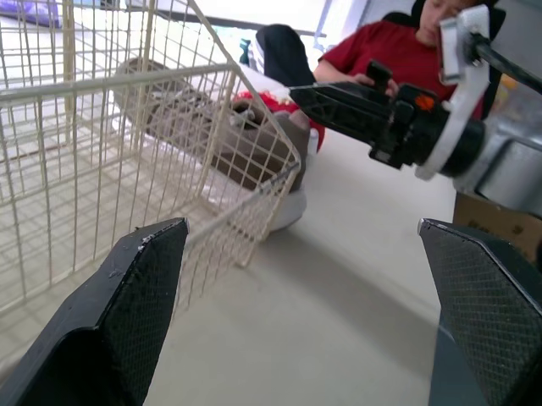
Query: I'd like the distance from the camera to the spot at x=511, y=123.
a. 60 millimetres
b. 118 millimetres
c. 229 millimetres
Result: c
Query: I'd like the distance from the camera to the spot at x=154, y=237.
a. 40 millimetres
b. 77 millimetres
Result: b
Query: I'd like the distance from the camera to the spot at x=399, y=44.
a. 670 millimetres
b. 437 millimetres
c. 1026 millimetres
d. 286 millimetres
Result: c
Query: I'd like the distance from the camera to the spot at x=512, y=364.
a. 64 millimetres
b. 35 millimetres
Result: a
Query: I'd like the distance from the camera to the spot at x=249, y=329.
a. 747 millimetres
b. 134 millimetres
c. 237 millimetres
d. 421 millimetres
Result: c
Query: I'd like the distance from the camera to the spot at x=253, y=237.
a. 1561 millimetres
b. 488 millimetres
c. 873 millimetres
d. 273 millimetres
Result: d
